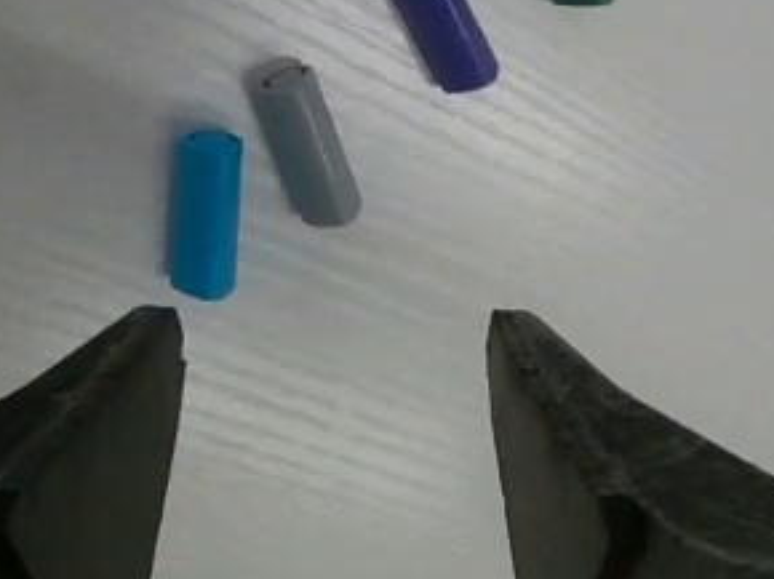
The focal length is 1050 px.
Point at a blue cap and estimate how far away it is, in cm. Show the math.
Location: (209, 156)
Edges: (200, 297), (210, 129)
Span in pixels = √((210 − 200)² + (297 − 129)²) = 168 px
True span ≈ 3.1 cm
Distance = focal length × true span ÷ span in pixels = 1050 × 3.1 ÷ 168 = 19.4 cm
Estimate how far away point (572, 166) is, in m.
0.230
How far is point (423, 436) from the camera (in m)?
0.236
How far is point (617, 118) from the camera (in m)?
0.231
